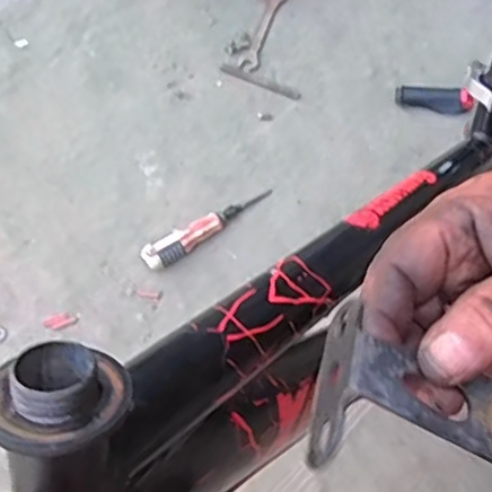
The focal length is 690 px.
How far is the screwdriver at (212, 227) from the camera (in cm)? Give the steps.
Edge pixels: (142, 261), (272, 191)
Real size across the view ~ 19.8 cm
Size in pixels = sqrt((272 - 142)**2 + (261 - 191)**2) = 148 px
Depth = focal length * real size / size in pixels = 690 * 19.8 / 148 = 92.3 cm
